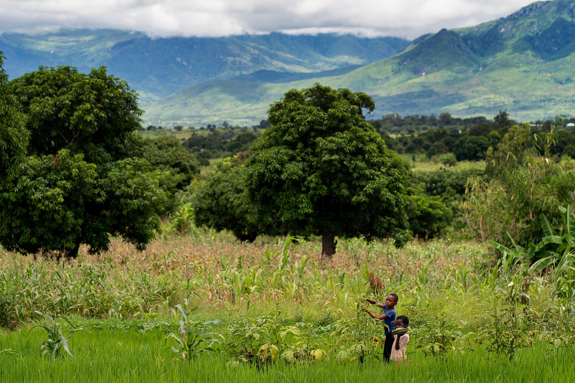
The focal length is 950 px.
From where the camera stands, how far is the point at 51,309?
17066mm

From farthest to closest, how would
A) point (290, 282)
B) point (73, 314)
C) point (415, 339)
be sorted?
point (290, 282), point (73, 314), point (415, 339)

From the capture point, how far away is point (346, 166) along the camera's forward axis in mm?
29752

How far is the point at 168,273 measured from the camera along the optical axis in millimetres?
24585

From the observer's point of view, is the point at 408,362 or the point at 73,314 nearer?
the point at 408,362

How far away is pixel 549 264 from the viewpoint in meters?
19.2

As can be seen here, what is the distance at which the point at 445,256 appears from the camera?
29.3 m

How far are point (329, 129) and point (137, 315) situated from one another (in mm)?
16046

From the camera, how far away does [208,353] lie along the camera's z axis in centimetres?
1070

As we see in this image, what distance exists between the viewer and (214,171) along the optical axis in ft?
222

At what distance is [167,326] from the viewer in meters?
15.2

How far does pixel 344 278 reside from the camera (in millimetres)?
20041

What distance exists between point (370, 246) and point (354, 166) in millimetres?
4768

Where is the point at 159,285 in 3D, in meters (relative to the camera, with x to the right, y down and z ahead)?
(-2.78, 2.05, 20.55)

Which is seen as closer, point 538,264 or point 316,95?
point 538,264

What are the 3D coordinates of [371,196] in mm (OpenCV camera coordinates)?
(2650, 144, 29864)

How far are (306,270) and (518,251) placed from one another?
17.5ft

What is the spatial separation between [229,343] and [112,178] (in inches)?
702

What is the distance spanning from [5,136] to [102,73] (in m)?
12.3

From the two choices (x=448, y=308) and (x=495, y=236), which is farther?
(x=495, y=236)

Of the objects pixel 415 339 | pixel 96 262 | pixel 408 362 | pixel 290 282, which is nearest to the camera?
pixel 408 362

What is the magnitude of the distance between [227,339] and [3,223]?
14458 mm

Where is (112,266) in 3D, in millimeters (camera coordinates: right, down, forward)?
(-4497, 1935, 24320)
